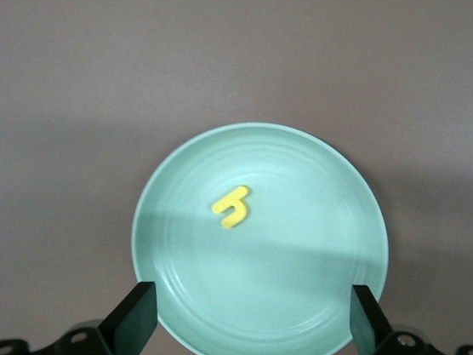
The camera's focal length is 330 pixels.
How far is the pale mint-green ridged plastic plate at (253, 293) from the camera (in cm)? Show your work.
True size: about 19.8 cm
Edge pixels: (189, 348), (327, 145)
Size in pixels = sqrt((327 - 189)^2 + (348 - 145)^2) = 245 px
Distance = focal length * true size / size in pixels = 330 * 19.8 / 245 = 26.7 cm
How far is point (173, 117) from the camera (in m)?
0.278
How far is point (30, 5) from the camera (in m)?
0.280
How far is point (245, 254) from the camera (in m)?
0.279
